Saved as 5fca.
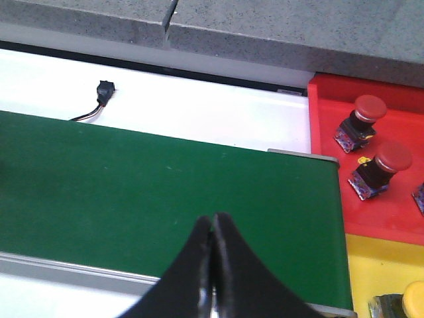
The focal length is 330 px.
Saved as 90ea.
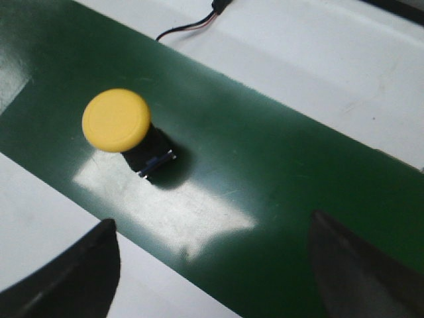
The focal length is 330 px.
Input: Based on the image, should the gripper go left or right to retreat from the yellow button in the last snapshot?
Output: right
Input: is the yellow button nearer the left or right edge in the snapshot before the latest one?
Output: right
